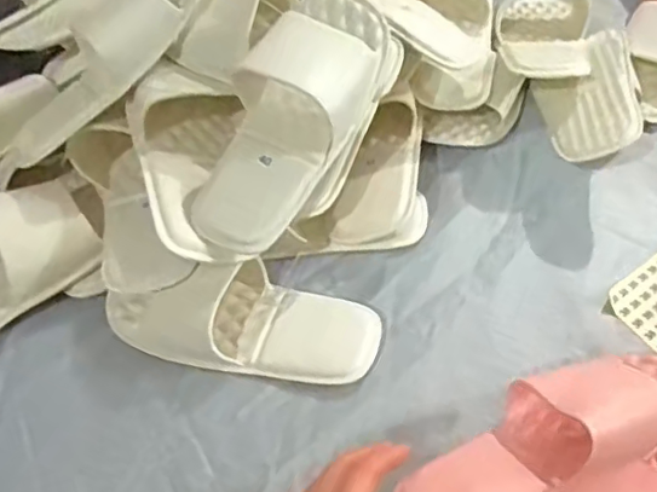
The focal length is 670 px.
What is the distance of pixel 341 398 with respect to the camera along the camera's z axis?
1.755 ft

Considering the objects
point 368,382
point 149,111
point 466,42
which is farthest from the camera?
point 466,42

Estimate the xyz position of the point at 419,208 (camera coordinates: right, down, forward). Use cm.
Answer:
(8.7, -3.4, 63.1)

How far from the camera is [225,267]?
0.55 meters

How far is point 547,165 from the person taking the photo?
0.66m

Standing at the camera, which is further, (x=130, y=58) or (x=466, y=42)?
(x=466, y=42)

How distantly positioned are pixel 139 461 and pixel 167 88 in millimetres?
308

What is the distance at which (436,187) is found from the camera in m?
0.66

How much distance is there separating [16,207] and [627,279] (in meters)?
0.53

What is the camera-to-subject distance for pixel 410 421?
1.695 feet

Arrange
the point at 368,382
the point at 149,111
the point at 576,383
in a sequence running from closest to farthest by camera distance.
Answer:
the point at 576,383 < the point at 368,382 < the point at 149,111

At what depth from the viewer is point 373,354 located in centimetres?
54.5

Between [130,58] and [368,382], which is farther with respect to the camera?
[130,58]

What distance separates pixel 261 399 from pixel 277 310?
0.260 ft

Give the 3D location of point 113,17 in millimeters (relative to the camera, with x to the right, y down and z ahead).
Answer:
(-175, -187, 602)

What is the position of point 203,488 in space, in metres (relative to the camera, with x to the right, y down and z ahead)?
(-0.092, 0.183, 0.503)

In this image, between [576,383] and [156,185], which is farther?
[156,185]

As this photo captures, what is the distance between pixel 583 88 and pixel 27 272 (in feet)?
1.75

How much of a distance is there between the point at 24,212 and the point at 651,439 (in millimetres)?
524

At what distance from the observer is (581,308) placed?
1.809 feet

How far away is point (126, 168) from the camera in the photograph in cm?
66.0

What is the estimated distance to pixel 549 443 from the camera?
1.489 feet

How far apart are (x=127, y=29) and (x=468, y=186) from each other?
1.084 ft
